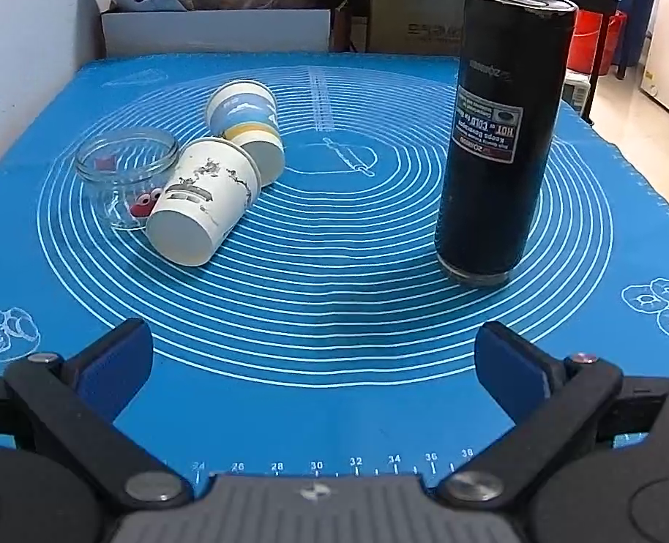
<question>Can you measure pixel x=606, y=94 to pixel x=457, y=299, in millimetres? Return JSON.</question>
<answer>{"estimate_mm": 2179}</answer>
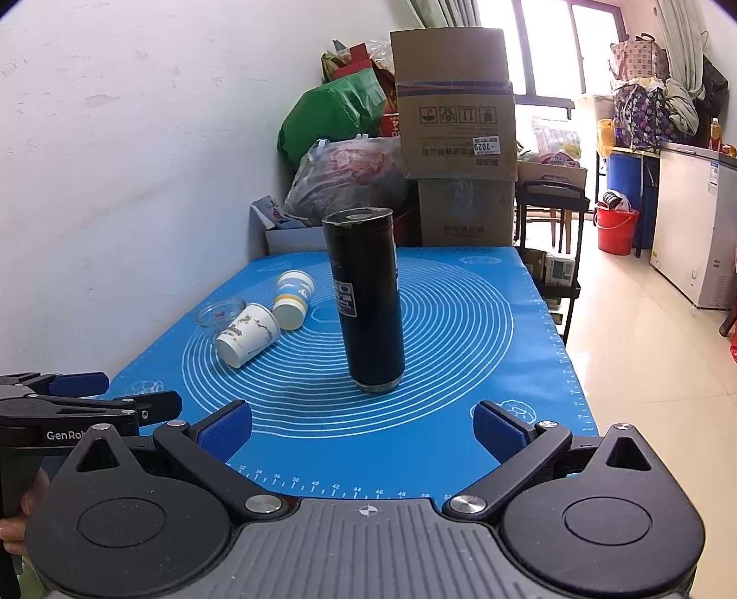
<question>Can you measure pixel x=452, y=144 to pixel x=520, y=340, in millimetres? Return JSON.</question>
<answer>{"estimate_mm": 482}</answer>
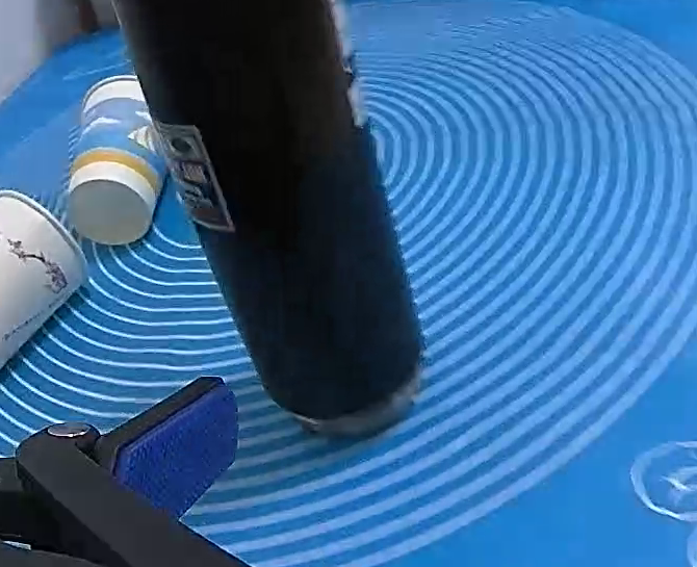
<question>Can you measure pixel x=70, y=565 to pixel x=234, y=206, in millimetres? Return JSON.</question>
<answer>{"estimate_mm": 170}</answer>
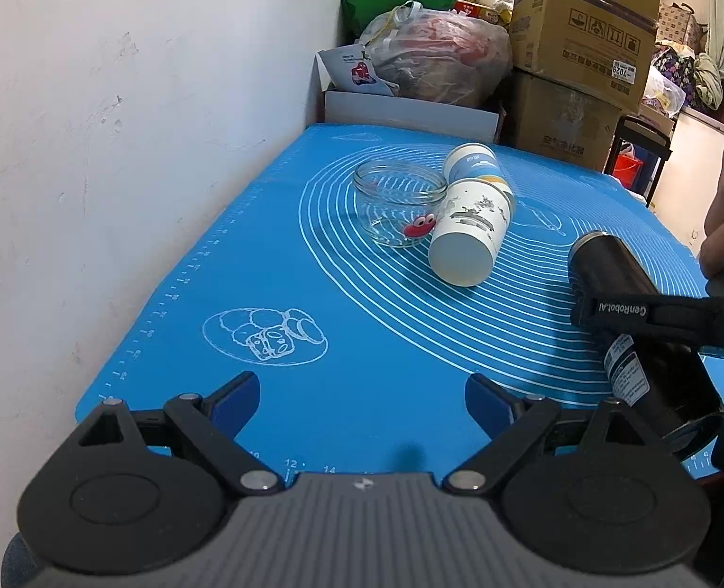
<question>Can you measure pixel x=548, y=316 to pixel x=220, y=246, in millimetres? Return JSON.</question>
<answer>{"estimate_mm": 290}</answer>
